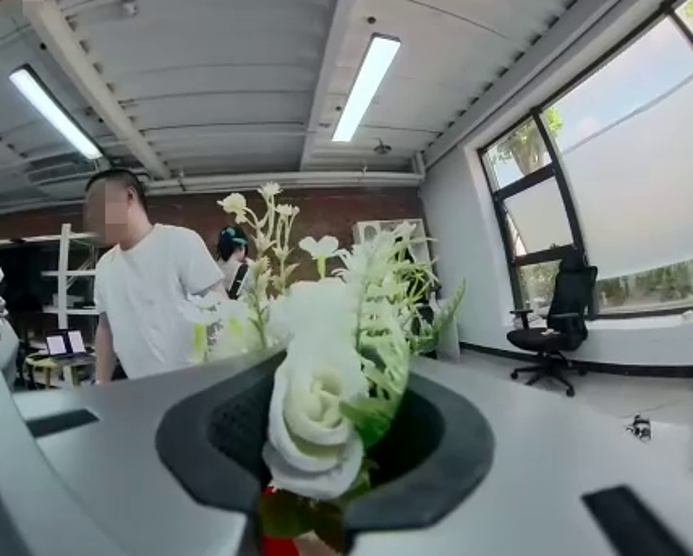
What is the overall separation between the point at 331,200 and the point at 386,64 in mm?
2278

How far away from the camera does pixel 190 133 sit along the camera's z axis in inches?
83.41

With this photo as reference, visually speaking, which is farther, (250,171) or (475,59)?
(250,171)

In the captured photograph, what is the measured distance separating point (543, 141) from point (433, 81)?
1398mm

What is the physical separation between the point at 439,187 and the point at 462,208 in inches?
22.32

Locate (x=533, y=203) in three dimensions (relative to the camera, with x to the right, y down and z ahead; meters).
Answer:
(2.178, -0.761, 2.382)

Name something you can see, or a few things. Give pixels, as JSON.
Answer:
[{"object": "white flowers", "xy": [314, 412]}]

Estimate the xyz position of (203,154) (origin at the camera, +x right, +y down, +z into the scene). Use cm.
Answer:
(-188.6, -154.7, 263.0)

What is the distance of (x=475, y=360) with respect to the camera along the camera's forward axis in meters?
2.89

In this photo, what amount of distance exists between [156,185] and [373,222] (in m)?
2.98

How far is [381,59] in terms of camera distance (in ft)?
4.14

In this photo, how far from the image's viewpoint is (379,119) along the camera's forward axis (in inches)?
97.06

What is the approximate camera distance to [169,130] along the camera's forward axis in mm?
2004

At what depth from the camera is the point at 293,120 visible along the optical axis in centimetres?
229.9

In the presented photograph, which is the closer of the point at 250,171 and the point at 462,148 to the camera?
the point at 462,148

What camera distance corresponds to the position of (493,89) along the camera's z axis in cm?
196.9

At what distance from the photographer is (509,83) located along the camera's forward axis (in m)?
1.76

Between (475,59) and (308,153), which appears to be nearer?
(475,59)
